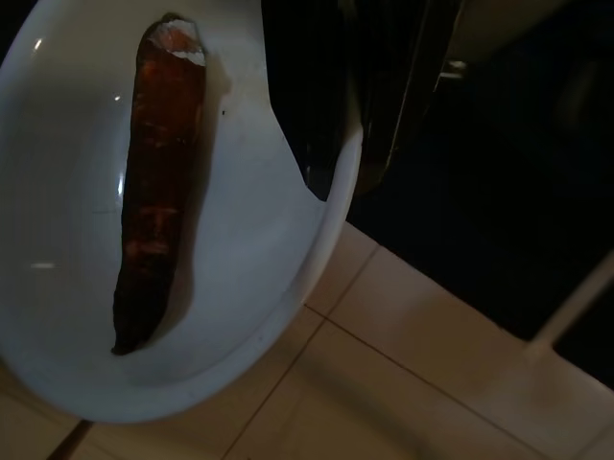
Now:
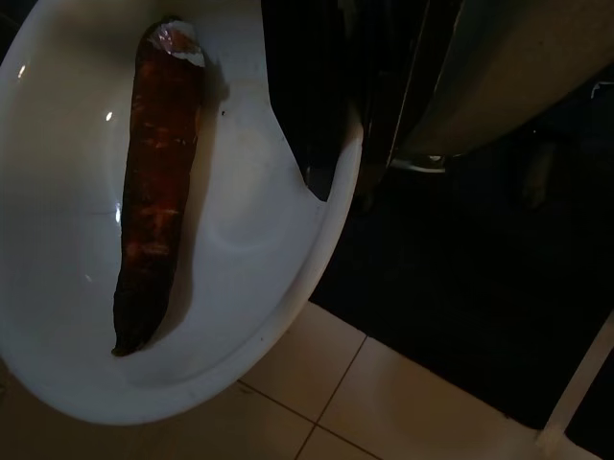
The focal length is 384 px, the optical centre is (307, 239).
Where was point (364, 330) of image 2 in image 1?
[376, 239]
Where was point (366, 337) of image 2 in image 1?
[377, 246]
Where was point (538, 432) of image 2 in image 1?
[526, 343]
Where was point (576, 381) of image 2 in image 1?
[571, 302]
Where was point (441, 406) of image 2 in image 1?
[440, 313]
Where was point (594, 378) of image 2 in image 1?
[589, 300]
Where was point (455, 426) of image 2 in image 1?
[450, 332]
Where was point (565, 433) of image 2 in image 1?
[551, 345]
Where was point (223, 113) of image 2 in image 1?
moved
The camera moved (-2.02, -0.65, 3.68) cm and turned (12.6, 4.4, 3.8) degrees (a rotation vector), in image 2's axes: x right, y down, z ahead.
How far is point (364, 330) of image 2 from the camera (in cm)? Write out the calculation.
Match in image 1: (376, 239)
Lens distortion: small
Without the rotation = (376, 239) rotated by (-12.6, -4.4, -3.8) degrees = (350, 321)
Shift in x = 350 − 364 = -14 px
Pixels from centre = 350 − 307 = 43 px
Depth = (focal length × move right − pixels from centre × move ahead) ÷ shift = (384 × (-2.02) − 43 × 3.68) ÷ (-14) = (-775.68 − 158.24) ÷ (-14) = -933.92 ÷ (-14) = 66.7 cm
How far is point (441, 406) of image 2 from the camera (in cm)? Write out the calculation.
Match in image 1: (440, 313)
Lens distortion: small
Without the rotation = (440, 313) rotated by (-12.6, -4.4, -3.8) degrees = (423, 394)
Shift in x = 423 − 441 = -18 px
Pixels from centre = 423 − 307 = 116 px
Depth = (focal length × move right − pixels from centre × move ahead) ÷ shift = (384 × (-2.02) − 116 × 3.68) ÷ (-18) = (-775.68 − 426.88) ÷ (-18) = -1202.56 ÷ (-18) = 66.8 cm
